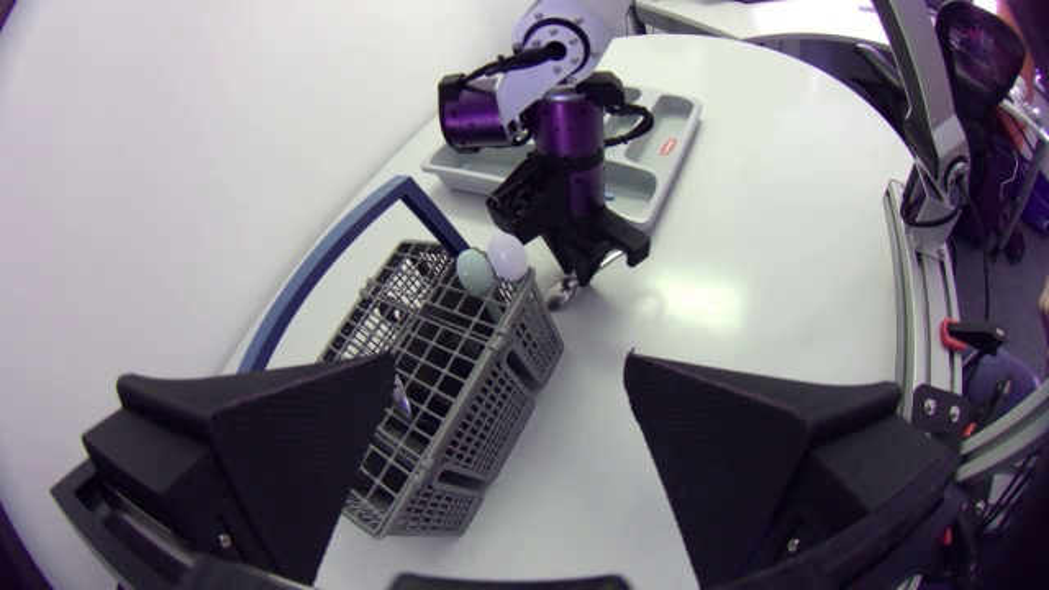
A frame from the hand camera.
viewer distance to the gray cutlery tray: 420 millimetres
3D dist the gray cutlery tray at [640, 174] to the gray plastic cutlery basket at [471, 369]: 310 millimetres
